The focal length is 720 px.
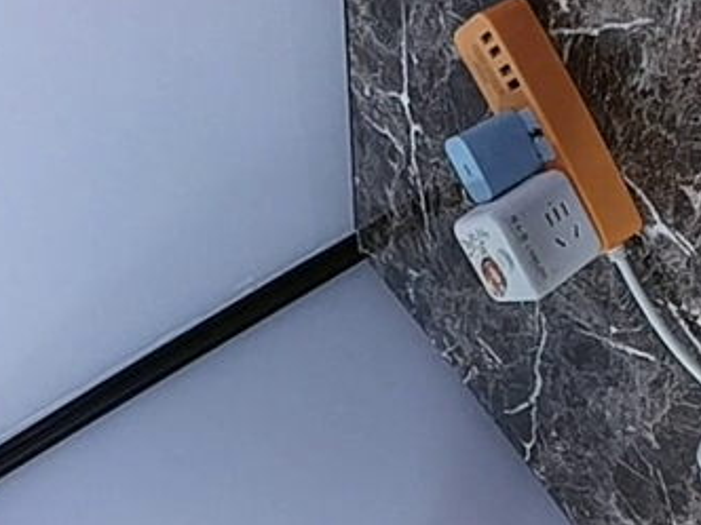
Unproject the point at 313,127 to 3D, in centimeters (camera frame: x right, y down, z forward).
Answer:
(-3.9, -14.4, 76.2)

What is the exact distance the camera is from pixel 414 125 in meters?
0.620

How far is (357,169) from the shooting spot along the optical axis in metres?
0.798

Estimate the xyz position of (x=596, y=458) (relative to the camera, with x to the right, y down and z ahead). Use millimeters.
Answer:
(228, 176, 622)

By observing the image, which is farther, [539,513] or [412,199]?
[539,513]

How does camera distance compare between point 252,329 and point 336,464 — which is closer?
point 336,464

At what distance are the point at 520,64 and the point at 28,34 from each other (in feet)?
1.140

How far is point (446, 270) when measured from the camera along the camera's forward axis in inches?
28.58

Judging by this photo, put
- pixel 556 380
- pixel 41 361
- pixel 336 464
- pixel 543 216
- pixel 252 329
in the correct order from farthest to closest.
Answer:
pixel 252 329, pixel 336 464, pixel 41 361, pixel 556 380, pixel 543 216

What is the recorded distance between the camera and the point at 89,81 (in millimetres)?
549

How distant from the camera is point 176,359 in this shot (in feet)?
3.016

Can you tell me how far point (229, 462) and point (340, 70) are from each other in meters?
0.486

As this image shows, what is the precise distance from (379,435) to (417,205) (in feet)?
1.040

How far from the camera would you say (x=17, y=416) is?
839mm

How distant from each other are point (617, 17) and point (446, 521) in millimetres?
636

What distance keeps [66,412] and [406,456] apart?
44.4 cm

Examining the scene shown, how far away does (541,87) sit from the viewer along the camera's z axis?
1.301 feet

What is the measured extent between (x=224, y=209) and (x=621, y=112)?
0.495 meters

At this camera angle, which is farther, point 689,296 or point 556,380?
point 556,380

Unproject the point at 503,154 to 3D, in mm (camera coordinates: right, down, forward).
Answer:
(89, -63, 413)

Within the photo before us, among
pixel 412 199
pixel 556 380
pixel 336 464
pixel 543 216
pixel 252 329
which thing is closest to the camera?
pixel 543 216

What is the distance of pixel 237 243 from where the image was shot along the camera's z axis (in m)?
0.846

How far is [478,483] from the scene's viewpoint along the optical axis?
830mm
